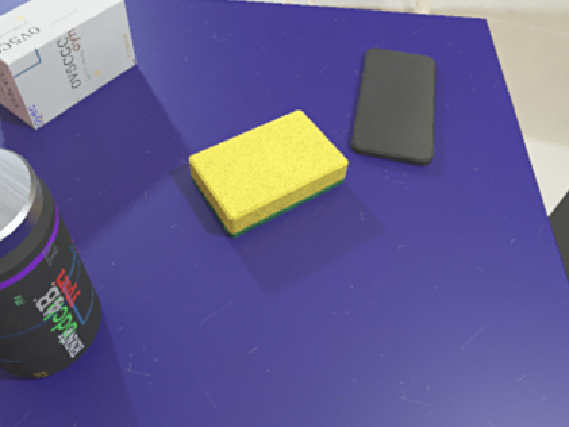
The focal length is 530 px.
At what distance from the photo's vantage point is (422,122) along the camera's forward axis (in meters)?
0.481

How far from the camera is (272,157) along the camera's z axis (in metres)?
0.422

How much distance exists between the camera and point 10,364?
321 mm

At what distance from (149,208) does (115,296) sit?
2.99 inches

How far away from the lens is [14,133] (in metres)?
0.459

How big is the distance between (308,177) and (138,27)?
11.22 inches

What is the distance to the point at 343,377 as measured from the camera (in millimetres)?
357

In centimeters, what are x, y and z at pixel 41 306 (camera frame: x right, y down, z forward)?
(-12.7, 4.8, 28.2)

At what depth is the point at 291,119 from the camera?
0.447m

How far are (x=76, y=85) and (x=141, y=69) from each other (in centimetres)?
7.0

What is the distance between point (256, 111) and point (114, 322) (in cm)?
22.6

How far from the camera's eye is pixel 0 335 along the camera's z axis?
28.6 centimetres

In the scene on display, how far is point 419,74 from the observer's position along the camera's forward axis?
0.519 meters

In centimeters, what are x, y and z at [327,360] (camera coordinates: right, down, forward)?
(2.8, 9.4, 36.3)
